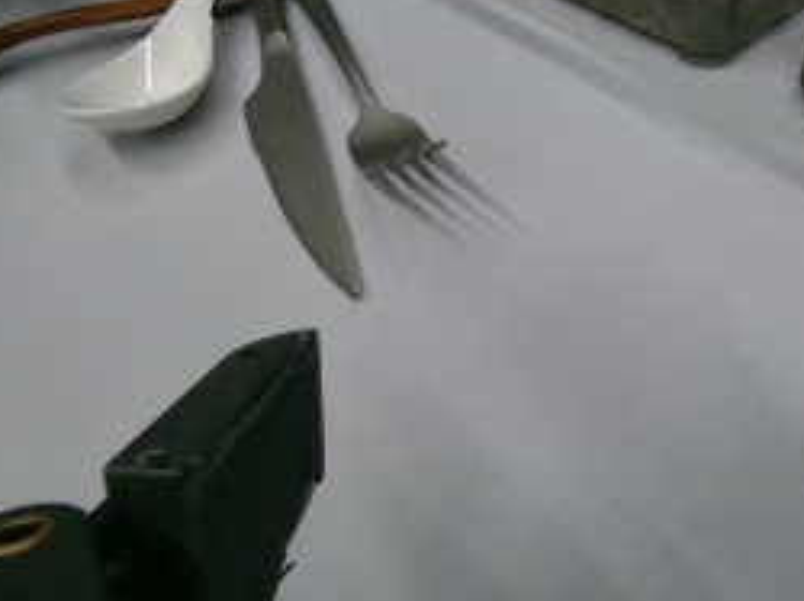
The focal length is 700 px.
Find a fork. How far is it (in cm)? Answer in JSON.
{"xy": [387, 139], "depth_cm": 21.1}
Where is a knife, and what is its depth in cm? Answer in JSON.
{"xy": [281, 114], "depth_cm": 22.3}
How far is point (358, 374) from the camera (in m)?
0.161
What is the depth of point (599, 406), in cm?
15.1
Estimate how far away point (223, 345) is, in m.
0.170
